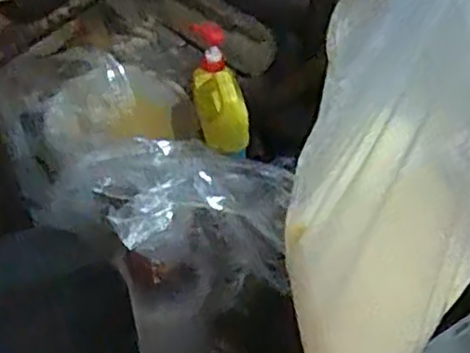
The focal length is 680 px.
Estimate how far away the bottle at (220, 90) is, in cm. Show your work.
Edges: (199, 22), (237, 157)
Actual size ≈ 20.1 cm
Size in pixels = √((237 − 199)² + (157 − 22)²) = 140 px
Depth = focal length × actual size ÷ size in pixels = 680 × 20.1 ÷ 140 = 97.6 cm
